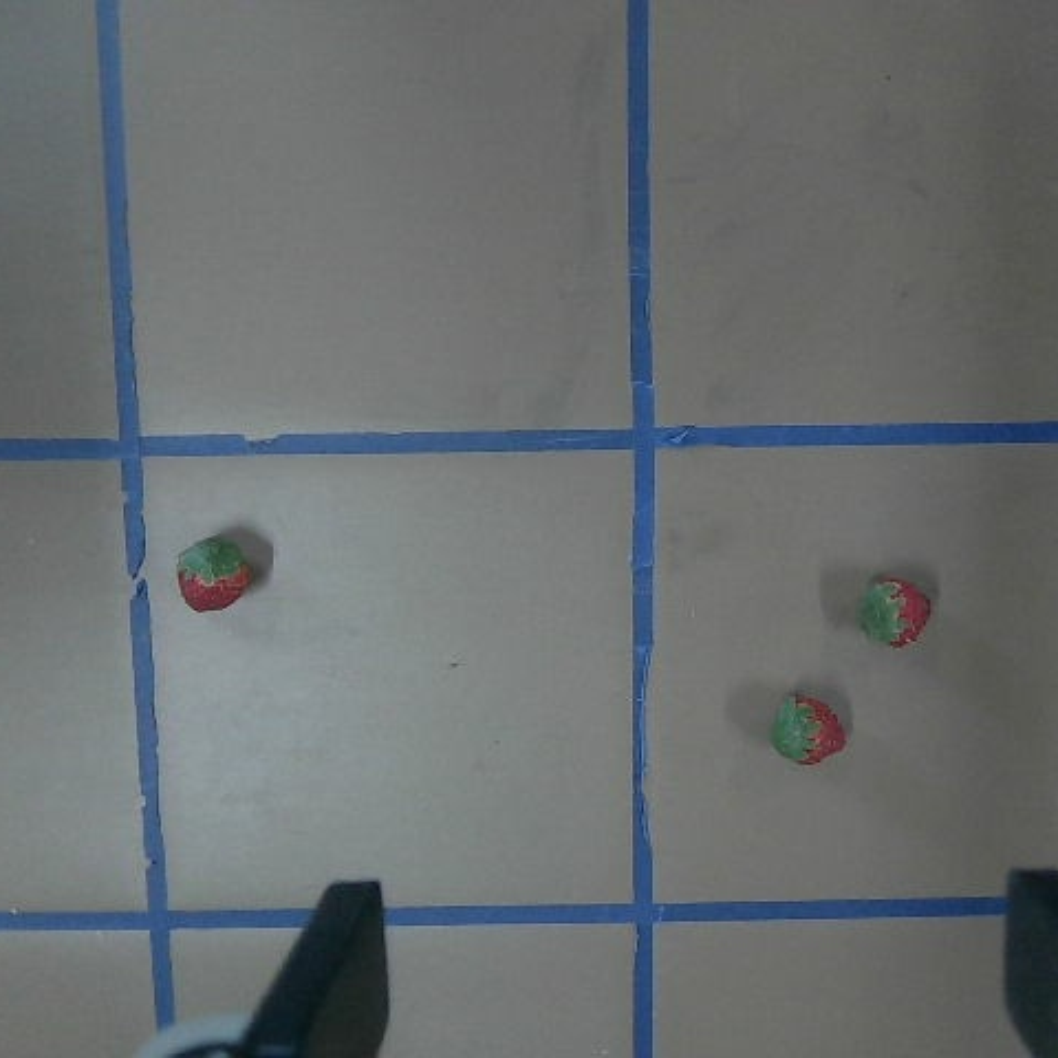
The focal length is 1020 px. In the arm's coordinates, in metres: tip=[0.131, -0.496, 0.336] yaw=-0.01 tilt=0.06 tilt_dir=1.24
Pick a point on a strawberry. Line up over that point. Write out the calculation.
Strawberry: at (214, 574)
Going straight down, the gripper lands at: (632, 615)
Error right in the picture ≈ -0.190 m
Error up in the picture ≈ 0.028 m
Picture right, in the arm's axes = (cos(yaw), sin(yaw)) = (cos(-0.01), sin(-0.01)) = (1.000, -0.010)
Picture up, in the arm's axes = (-sin(yaw), cos(yaw)) = (0.010, 1.000)
Move = error right * picture right + error up * picture up = -0.190 * (1.000, -0.010) + 0.028 * (0.010, 1.000) = (-0.190, 0.030) m
New position = tip + move = (0.131, -0.496) + (-0.190, 0.030) = (-0.059, -0.466) m
Distance to move = sqrt((-0.190)^2 + 0.030^2) = 0.192 m
Already lined up (within 0.02 m)? 0.192 >= 0.02, so no
